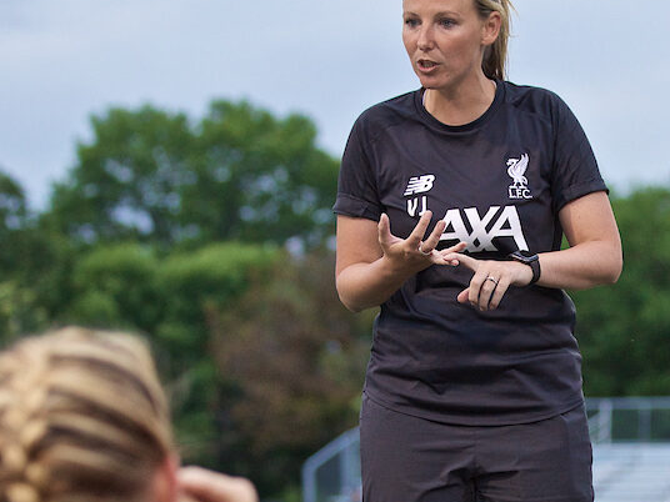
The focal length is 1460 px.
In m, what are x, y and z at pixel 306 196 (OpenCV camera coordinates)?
(-1.27, -2.49, 67.38)

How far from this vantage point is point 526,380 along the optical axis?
15.3ft

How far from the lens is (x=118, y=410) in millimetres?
1990

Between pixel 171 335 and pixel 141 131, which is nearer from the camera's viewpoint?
pixel 171 335

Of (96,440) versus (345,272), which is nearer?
(96,440)

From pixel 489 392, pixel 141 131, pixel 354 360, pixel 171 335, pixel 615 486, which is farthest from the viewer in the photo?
pixel 141 131

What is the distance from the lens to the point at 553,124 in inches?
194

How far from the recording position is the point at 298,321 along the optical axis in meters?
50.9

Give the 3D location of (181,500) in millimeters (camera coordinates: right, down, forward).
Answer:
(-226, 370, 2181)

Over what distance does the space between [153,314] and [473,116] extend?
56.1 m

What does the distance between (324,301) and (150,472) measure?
162 ft

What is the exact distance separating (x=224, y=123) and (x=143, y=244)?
6819mm

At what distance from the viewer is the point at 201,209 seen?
2659 inches

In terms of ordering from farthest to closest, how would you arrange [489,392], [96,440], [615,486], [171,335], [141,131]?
1. [141,131]
2. [171,335]
3. [615,486]
4. [489,392]
5. [96,440]

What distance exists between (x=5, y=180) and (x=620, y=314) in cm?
2383

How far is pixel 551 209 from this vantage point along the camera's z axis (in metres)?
4.88

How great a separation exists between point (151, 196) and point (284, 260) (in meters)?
18.1

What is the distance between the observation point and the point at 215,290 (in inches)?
2343

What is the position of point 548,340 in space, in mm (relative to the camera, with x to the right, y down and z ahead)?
(696, 292, 4735)

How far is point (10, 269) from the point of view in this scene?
173 feet

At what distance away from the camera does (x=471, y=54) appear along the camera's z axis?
487 cm

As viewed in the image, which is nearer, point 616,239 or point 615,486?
point 616,239

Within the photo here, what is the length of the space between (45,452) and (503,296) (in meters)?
2.65
